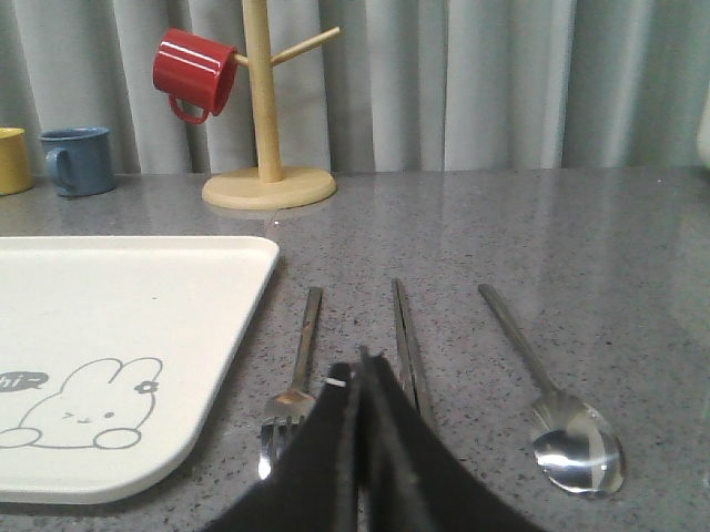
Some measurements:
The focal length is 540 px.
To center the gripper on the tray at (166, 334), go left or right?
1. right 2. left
2
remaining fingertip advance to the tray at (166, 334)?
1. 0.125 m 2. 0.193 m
2
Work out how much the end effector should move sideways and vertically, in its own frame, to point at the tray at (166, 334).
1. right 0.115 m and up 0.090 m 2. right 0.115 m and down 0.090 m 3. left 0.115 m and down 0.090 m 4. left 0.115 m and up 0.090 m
3
